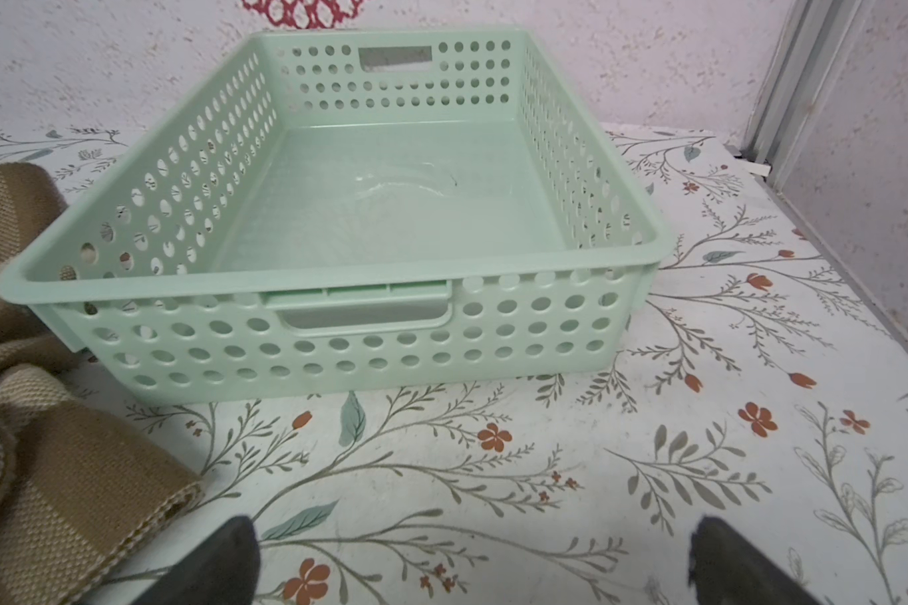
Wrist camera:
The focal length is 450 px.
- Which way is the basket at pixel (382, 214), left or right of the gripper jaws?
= left
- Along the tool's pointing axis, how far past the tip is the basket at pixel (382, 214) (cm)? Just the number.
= 26.9
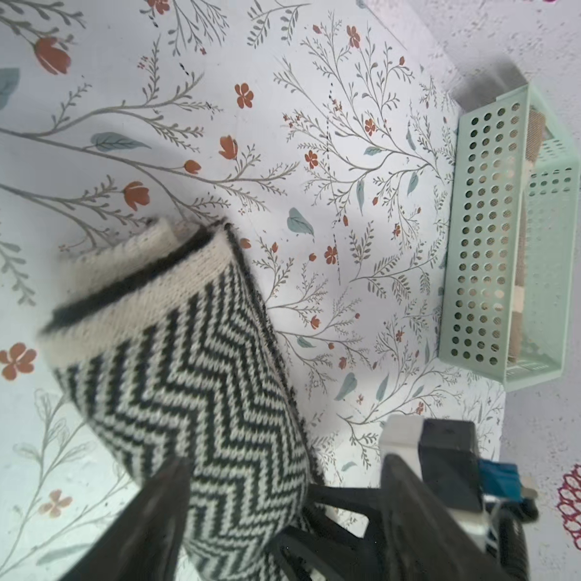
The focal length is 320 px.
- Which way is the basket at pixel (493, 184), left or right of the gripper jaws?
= right
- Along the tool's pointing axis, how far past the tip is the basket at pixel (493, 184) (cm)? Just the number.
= 33.7
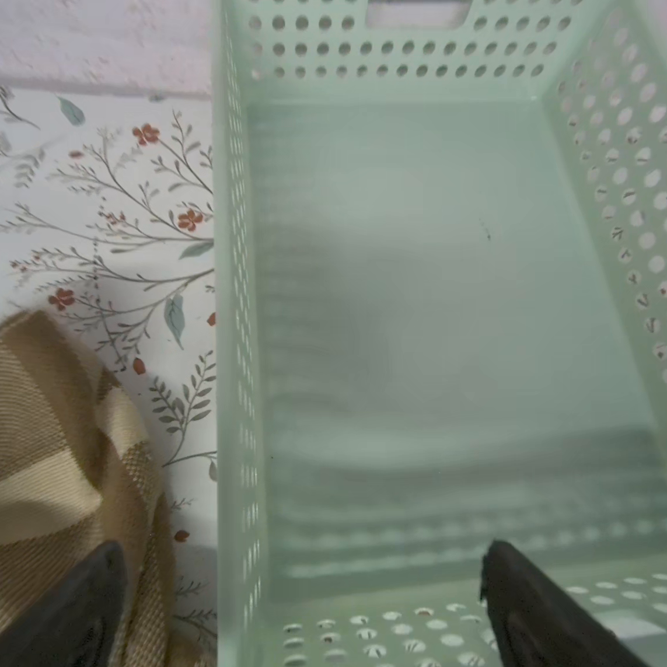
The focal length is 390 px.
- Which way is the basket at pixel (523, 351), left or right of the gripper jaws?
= right
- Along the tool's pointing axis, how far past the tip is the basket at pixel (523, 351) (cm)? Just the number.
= 15.4
